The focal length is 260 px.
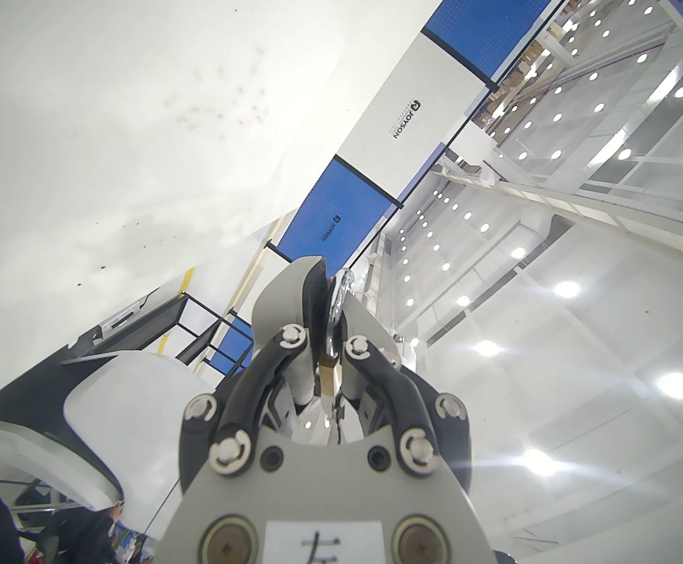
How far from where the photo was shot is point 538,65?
936.4 cm

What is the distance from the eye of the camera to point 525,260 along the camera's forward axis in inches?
310.99

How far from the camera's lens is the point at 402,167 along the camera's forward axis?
2.82 metres

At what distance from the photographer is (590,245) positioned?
6345 mm

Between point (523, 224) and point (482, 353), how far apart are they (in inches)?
176.68

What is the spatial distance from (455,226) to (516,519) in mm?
9388

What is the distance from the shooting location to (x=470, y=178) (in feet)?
33.27

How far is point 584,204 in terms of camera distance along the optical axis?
240.44 inches

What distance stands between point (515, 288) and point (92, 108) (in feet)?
31.96

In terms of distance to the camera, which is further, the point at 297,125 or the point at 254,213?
the point at 254,213

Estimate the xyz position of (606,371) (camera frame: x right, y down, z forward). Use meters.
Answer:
(5.963, 1.926, 5.094)

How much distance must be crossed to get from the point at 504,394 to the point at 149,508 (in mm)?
8664

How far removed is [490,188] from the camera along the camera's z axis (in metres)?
9.54

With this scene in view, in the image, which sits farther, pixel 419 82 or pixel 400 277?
pixel 400 277

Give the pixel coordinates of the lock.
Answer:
(337, 294)

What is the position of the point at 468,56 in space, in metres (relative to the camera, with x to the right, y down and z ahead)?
(1.261, -2.098, 2.213)

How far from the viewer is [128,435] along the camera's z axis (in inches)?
14.05

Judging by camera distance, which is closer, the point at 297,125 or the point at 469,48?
the point at 297,125
